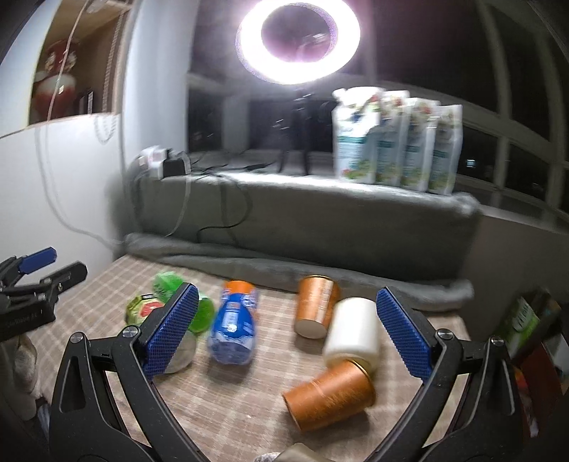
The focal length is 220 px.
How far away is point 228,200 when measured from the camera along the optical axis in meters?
0.430

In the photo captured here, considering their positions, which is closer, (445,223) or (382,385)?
(382,385)

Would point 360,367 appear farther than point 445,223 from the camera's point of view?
No

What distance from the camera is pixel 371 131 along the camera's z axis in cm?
41.8

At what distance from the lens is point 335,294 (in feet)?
1.078

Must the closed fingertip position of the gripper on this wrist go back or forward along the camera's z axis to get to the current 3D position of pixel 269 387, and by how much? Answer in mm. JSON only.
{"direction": "forward", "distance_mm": 94}

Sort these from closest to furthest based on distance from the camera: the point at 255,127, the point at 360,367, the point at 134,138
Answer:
the point at 360,367
the point at 134,138
the point at 255,127

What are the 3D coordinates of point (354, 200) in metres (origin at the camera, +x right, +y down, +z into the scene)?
(0.120, -0.042, 0.370)

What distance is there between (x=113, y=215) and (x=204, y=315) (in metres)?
0.443

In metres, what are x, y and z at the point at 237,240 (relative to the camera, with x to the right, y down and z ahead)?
(-0.102, 0.033, 0.457)

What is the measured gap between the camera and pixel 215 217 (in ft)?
1.485

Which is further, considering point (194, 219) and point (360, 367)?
point (194, 219)

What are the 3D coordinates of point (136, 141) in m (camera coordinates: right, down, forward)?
(-0.456, -0.253, 0.520)

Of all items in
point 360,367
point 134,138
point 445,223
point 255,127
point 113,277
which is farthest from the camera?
point 255,127

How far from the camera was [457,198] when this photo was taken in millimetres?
332

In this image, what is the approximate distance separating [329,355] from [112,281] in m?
0.481

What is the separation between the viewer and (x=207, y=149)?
1.077m

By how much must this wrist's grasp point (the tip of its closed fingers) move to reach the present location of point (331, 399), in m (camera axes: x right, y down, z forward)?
(0.043, 0.133, 0.029)

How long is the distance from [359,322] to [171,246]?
0.432m

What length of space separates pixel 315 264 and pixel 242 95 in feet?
3.497

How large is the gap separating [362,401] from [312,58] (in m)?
0.595

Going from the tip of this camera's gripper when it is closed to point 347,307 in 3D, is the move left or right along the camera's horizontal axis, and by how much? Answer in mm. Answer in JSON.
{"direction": "right", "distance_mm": 84}

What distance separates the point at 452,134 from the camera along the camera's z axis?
1.211 feet

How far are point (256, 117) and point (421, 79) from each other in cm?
96.1

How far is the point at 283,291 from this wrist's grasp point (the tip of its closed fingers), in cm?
29.7

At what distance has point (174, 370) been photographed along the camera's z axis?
0.218 metres

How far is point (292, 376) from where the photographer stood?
240 mm
